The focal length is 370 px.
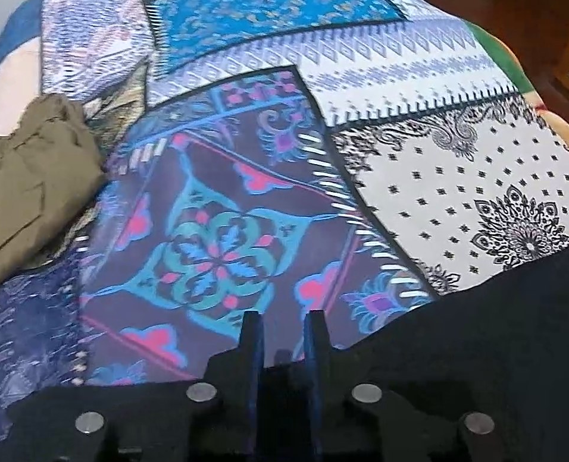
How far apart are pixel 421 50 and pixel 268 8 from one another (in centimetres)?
16.5

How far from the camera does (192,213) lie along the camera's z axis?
231 mm

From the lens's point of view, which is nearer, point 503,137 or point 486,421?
point 486,421

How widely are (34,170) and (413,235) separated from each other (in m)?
0.332

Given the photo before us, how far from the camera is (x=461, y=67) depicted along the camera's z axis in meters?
0.312

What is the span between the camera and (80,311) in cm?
19.9

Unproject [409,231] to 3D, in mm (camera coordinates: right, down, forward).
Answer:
(81, 0, 229)

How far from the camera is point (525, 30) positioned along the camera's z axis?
1210 mm

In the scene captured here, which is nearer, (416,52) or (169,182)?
(169,182)

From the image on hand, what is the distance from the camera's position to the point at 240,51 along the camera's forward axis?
29.0cm

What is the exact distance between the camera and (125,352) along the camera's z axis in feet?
0.579

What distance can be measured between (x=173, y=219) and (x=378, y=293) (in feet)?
0.443

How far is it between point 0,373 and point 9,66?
0.458 m

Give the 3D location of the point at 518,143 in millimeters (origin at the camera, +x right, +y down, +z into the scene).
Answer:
(211, -80, 276)

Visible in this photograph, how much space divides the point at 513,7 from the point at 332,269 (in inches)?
76.33

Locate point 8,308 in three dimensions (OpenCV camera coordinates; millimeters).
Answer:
(-237, 66, 244)

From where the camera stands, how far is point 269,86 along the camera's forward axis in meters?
0.274

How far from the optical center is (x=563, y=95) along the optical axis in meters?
1.000

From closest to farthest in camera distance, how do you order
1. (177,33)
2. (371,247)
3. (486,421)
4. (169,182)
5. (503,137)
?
(486,421), (371,247), (169,182), (503,137), (177,33)

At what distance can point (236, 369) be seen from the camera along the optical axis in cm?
8.7

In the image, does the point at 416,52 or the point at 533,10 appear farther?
the point at 533,10

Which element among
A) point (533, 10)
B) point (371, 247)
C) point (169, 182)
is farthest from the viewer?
point (533, 10)
